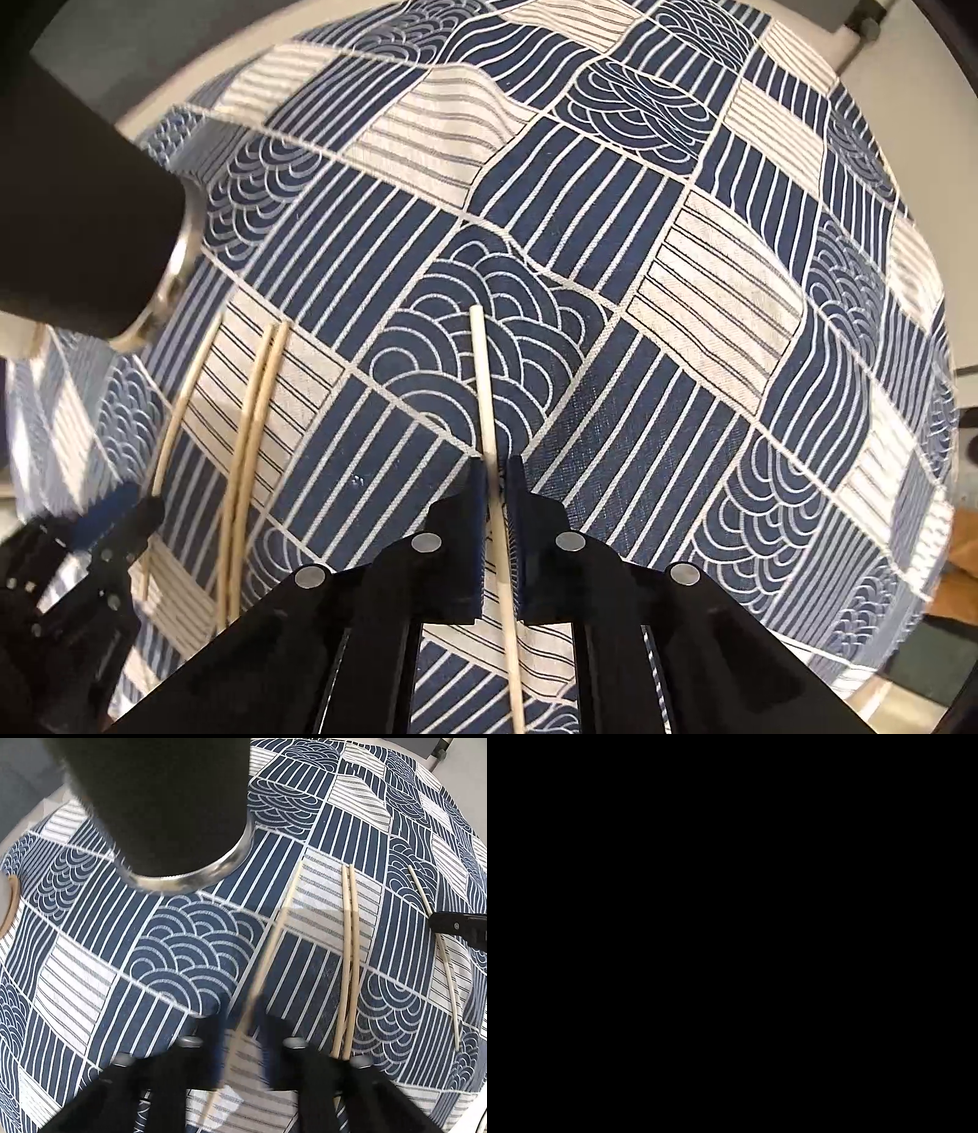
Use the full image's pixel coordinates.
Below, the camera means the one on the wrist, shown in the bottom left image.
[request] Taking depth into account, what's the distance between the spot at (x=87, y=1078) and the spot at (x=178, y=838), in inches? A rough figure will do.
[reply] 7 in
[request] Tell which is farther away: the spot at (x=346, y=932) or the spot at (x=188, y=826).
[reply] the spot at (x=346, y=932)
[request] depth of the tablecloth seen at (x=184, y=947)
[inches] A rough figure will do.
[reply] 5 in
